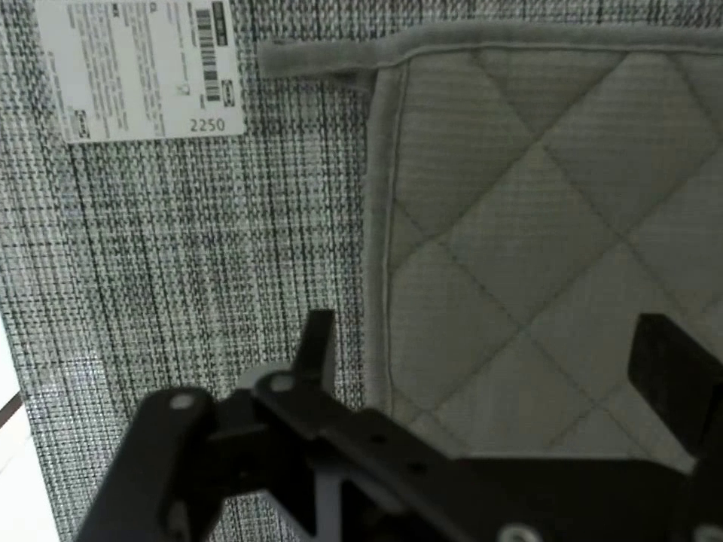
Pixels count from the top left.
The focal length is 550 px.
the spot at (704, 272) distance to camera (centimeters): 23
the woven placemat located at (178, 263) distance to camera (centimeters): 20
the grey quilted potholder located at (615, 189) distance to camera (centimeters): 22
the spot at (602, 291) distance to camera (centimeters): 23
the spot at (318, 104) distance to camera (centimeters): 19
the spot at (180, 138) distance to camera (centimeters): 19
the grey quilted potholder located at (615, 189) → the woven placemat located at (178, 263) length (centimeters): 17
